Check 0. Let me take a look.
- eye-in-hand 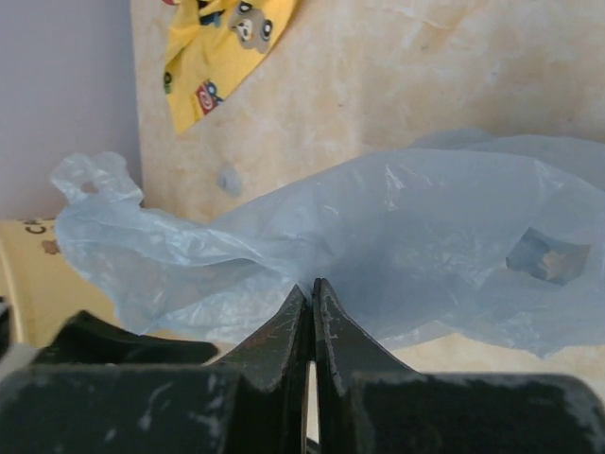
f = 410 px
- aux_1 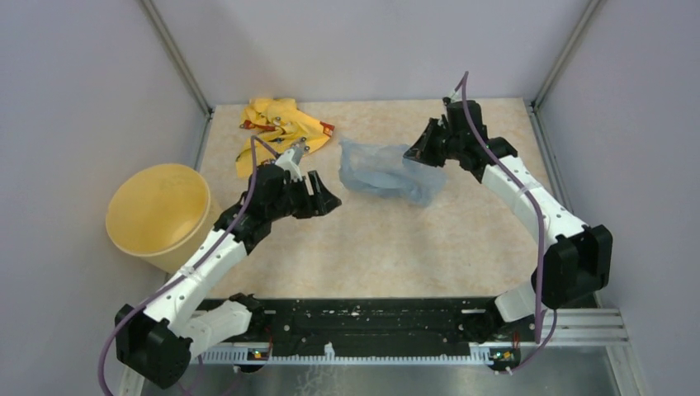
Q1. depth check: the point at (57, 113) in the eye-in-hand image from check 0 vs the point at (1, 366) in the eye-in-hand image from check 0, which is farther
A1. the point at (57, 113) in the eye-in-hand image from check 0

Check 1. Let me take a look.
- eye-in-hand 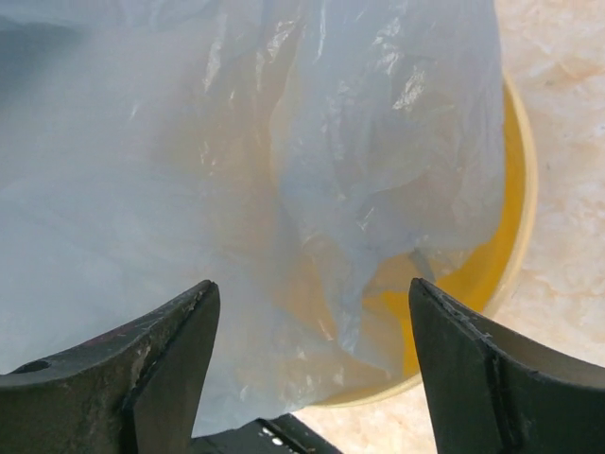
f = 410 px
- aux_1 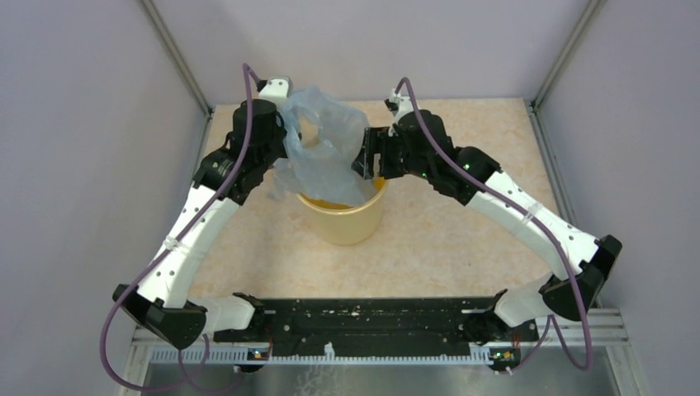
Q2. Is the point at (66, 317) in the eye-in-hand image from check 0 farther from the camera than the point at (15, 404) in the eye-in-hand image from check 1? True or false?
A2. true

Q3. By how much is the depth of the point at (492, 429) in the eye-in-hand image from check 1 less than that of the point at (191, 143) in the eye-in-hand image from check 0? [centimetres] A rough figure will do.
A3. 54 centimetres

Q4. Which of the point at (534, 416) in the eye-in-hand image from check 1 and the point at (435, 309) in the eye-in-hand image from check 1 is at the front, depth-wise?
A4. the point at (534, 416) in the eye-in-hand image from check 1

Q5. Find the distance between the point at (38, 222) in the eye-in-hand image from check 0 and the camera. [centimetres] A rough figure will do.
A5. approx. 56 centimetres

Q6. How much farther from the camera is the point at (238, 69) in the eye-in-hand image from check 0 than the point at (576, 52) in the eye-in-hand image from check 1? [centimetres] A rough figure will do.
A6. 13 centimetres

